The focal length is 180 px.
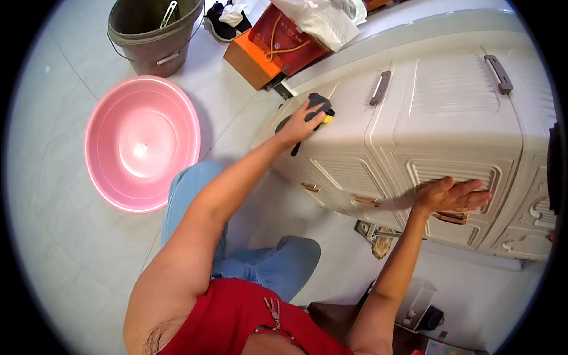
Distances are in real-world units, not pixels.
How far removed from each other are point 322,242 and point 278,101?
0.946m

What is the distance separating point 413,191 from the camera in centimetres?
32.0

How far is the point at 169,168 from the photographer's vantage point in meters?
0.619

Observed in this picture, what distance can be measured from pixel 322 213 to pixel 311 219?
87mm

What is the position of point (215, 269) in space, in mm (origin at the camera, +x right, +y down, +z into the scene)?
(-169, 250, 373)

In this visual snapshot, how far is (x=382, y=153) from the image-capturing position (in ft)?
0.939

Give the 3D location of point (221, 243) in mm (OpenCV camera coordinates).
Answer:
(-172, 206, 448)

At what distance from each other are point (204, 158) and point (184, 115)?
0.224m

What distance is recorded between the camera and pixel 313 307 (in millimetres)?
1025

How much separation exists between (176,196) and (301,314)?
400 millimetres

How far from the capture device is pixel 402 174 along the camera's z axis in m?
0.304

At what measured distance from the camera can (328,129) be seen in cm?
40.7

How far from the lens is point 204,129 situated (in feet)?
2.344

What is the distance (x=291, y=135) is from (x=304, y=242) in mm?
431

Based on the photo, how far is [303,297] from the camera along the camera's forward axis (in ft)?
3.715

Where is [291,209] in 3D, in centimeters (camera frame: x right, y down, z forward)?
(3.8, 21.6, 93.7)

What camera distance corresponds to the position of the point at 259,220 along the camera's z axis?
2.842 ft

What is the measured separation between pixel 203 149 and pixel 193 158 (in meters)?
0.165
